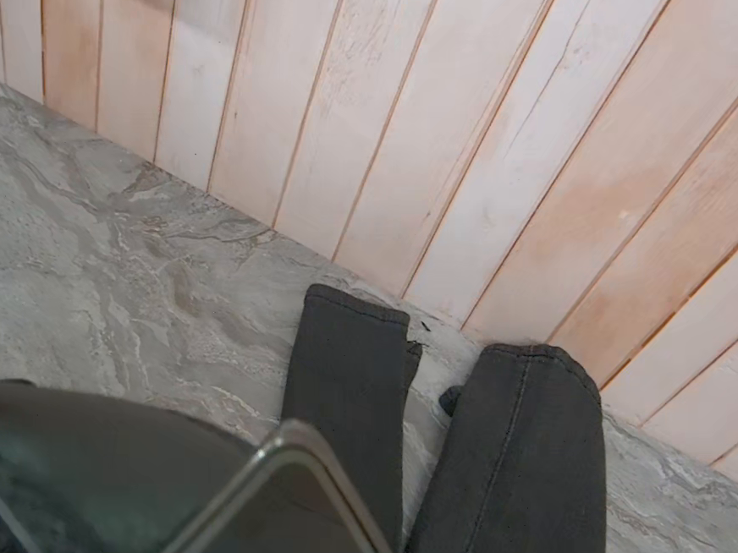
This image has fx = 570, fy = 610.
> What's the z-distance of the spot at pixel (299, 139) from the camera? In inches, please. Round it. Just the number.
21
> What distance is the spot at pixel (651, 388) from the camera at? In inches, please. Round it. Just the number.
21
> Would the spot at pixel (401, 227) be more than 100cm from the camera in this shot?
No
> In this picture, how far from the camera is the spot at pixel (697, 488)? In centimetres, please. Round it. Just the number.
53
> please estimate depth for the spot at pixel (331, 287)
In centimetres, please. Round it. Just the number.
52
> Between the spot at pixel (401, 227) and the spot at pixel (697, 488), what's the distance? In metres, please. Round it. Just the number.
0.34
